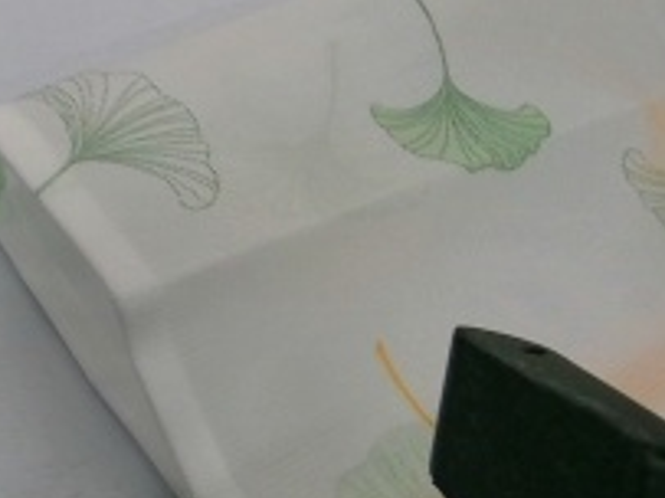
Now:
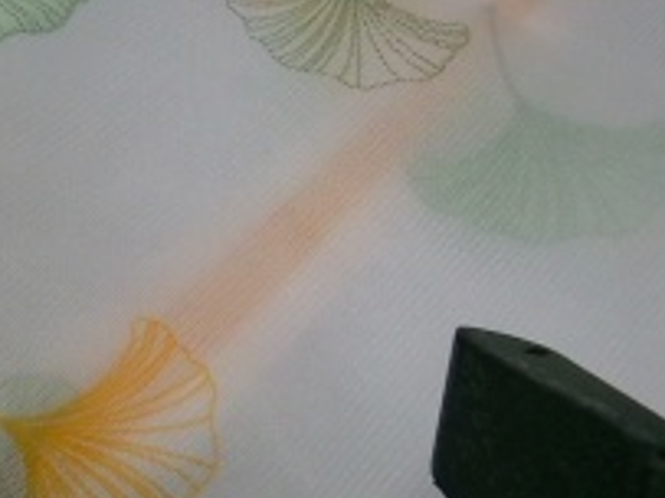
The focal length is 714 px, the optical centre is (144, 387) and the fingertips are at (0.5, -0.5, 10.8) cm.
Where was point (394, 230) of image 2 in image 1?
out of view
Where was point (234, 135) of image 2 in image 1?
[631, 276]
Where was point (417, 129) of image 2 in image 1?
out of view
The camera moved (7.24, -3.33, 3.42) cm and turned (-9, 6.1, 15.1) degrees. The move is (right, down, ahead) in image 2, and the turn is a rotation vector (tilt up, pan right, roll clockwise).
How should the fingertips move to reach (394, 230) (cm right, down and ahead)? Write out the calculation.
Same point in image 1: out of view, so can't triangulate
Depth: about 14.7 cm
Right of the camera = (x - centre x) * depth / focal length = (394 - 144) * 14.7 / 714 = 5.1 cm
Down from the camera = (y - centre y) * depth / focal length = (230 - 387) * 14.7 / 714 = -3.2 cm
Offset = (right, down, depth) - fingertips = (5.1, -3.2, 14.7) - (0.5, -0.5, 10.8) = (4.6, -2.7, 3.9) cm
Between the fingers? no
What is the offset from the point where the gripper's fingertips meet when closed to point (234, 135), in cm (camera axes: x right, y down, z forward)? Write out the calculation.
Same point in image 1: (631, 276)
Lens distortion: small
With the camera's turn undone = (631, 276) rotated by (9, -6.1, -15.1) degrees = (490, 55)
Parallax in x = 490 - 234 = 256 px
Pixels from centre = 490 - 144 = 346 px
Depth = (focal length * move right - pixels from centre * move ahead) / parallax = (714 * 7.24 - 346 * 3.42) / 256 = (5169.36 - 1183.32) / 256 = 3986.04 / 256 = 15.6 cm
Right of the camera = (x - centre x) * depth / focal length = (234 - 144) * 15.6 / 714 = 2.0 cm
Down from the camera = (y - centre y) * depth / focal length = (135 - 387) * 15.6 / 714 = -5.5 cm
Offset = (right, down, depth) - fingertips = (2.0, -5.5, 15.6) - (0.5, -0.5, 10.8) = (1.5, -5.0, 4.8) cm
Between the fingers? no
